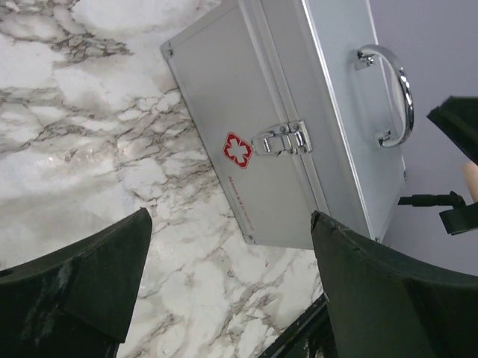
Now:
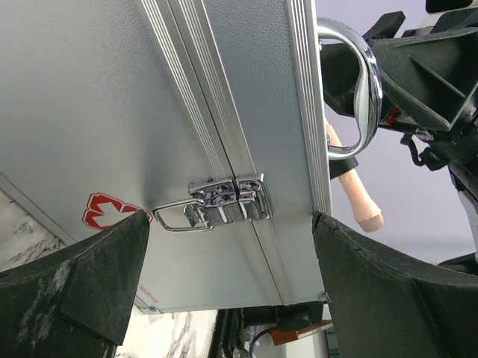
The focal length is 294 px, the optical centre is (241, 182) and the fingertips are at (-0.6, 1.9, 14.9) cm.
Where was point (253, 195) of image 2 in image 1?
[296, 132]
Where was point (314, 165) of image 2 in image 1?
[327, 114]
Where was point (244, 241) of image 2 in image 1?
[298, 173]
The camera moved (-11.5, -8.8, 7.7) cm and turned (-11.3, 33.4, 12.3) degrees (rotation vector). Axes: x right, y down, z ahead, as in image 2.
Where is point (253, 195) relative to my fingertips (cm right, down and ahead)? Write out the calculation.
In image 1: (296, 132)
Lens distortion: small
With the camera's turn undone = (296, 132) rotated by (11.3, -33.4, -12.3) degrees = (94, 70)
Parallax in x = 94 − 253 = -159 px
Pixels from centre = 94 − 241 = -147 px
Depth = (focal length × move right − pixels from centre × move ahead) ÷ parallax = (294 × (-11.5) − (-147) × 7.7) ÷ (-159) = (-3381 − (-1131.9)) ÷ (-159) = -2249.1 ÷ (-159) = 14.1 cm
Right of the camera = (x − centre x) × depth ÷ focal length = (253 − 241) × 14.1 ÷ 294 = 0.6 cm
Down from the camera = (y − centre y) × depth ÷ focal length = (195 − 182) × 14.1 ÷ 294 = 0.6 cm
From the fingertips = (right, down, depth) − fingertips = (0.6, 0.6, 14.1) − (-0.6, 1.9, 14.9) = (1.2, -1.3, -0.8) cm
Between the fingers? maybe
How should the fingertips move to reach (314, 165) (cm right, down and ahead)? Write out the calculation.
In image 1: (327, 114)
Lens distortion: small
With the camera's turn undone = (327, 114) rotated by (11.3, -33.4, -12.3) degrees = (126, 47)
Parallax in x = 126 − 314 = -188 px
Pixels from centre = 126 − 241 = -115 px
Depth = (focal length × move right − pixels from centre × move ahead) ÷ parallax = (294 × (-11.5) − (-115) × 7.7) ÷ (-188) = (-3381 − (-885.5)) ÷ (-188) = -2495.5 ÷ (-188) = 13.3 cm
Right of the camera = (x − centre x) × depth ÷ focal length = (314 − 241) × 13.3 ÷ 294 = 3.3 cm
Down from the camera = (y − centre y) × depth ÷ focal length = (165 − 182) × 13.3 ÷ 294 = -0.8 cm
From the fingertips = (right, down, depth) − fingertips = (3.3, -0.8, 13.3) − (-0.6, 1.9, 14.9) = (3.9, -2.7, -1.6) cm
Between the fingers? no
